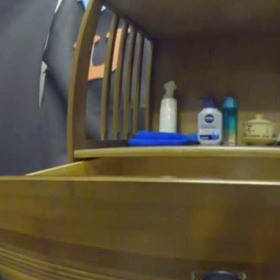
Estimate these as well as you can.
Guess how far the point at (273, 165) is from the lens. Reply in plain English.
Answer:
Roughly 32.3 cm from the viewpoint.
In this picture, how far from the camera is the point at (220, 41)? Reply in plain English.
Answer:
Close to 70.0 cm.
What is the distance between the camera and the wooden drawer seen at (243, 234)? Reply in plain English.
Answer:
About 15.2 cm from the camera.
